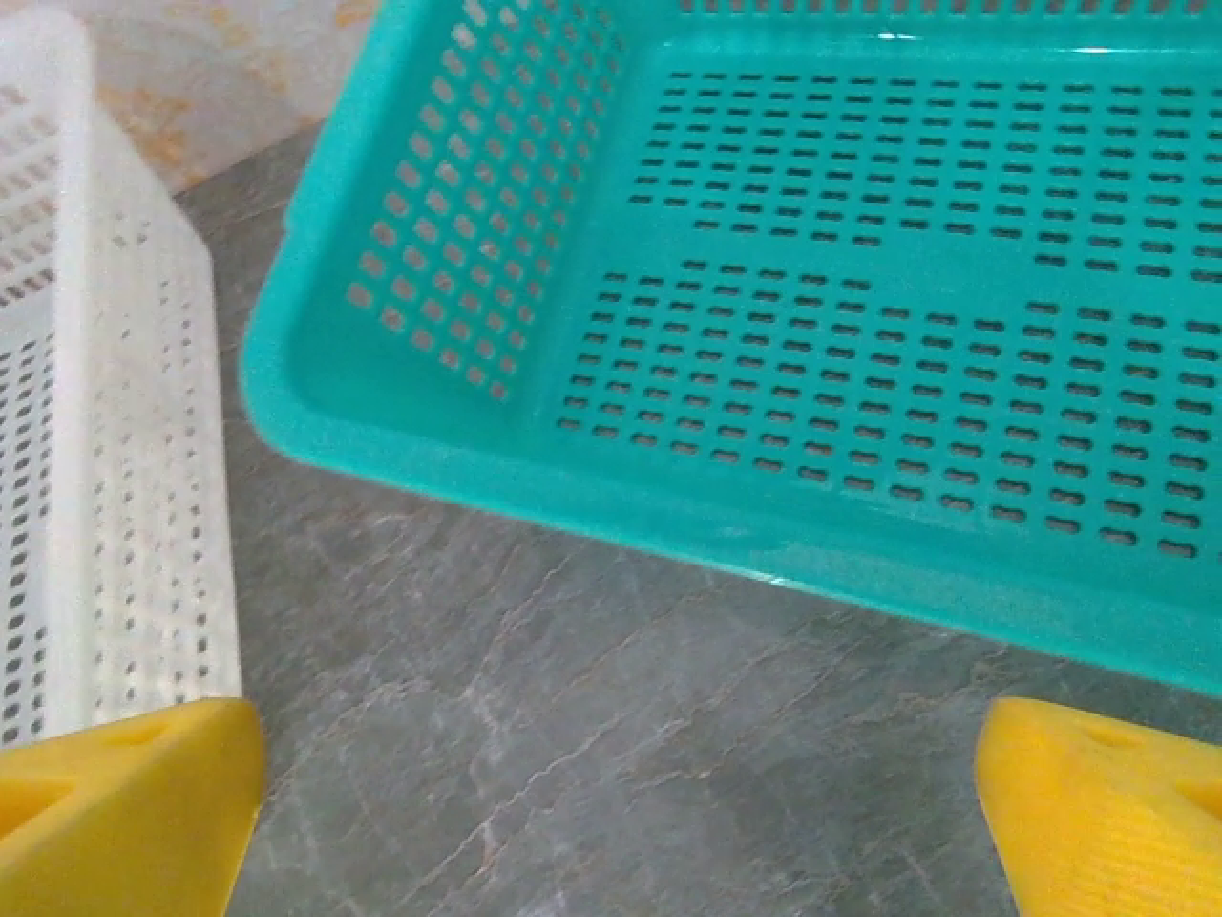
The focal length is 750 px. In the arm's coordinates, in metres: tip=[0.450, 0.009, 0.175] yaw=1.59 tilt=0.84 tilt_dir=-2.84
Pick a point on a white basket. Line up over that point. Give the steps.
White basket: at (117, 612)
Going straight down, the gripper lands at: (766, 724)
Offset right in the image ≈ -0.169 m
Offset up in the image ≈ 0.029 m
Image right, in the arm's axes = (cos(yaw), sin(yaw)) = (cos(1.59), sin(1.59)) = (-0.019, 1.000)
Image up, in the arm's axes = (-sin(yaw), cos(yaw)) = (-1.000, -0.019)
Move = offset right × image right + offset up × image up = -0.169 × (-0.019, 1.000) + 0.029 × (-1.000, -0.019) = (-0.026, -0.170) m
Target = tip + move = (0.450, 0.009) + (-0.026, -0.170) = (0.424, -0.161) m
Length of the move = √((-0.026)² + (-0.170)²) = 0.172 m
Lined up before the move (within 0.02 m)? 0.172 ≥ 0.02, so no
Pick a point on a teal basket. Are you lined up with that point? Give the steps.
Teal basket: at (825, 297)
Going straight down, the gripper lands at: (766, 724)
Offset right in the image ≈ 0.032 m
Offset up in the image ≈ 0.144 m
Image right, in the arm's axes = (cos(yaw), sin(yaw)) = (cos(1.59), sin(1.59)) = (-0.019, 1.000)
Image up, in the arm's axes = (-sin(yaw), cos(yaw)) = (-1.000, -0.019)
Move = offset right × image right + offset up × image up = 0.032 × (-0.019, 1.000) + 0.144 × (-1.000, -0.019) = (-0.145, 0.029) m
Target = tip + move = (0.450, 0.009) + (-0.145, 0.029) = (0.305, 0.038) m
Length of the move = √((-0.145)² + 0.029²) = 0.148 m
Lined up (within 0.02 m)? 0.148 ≥ 0.02, so no
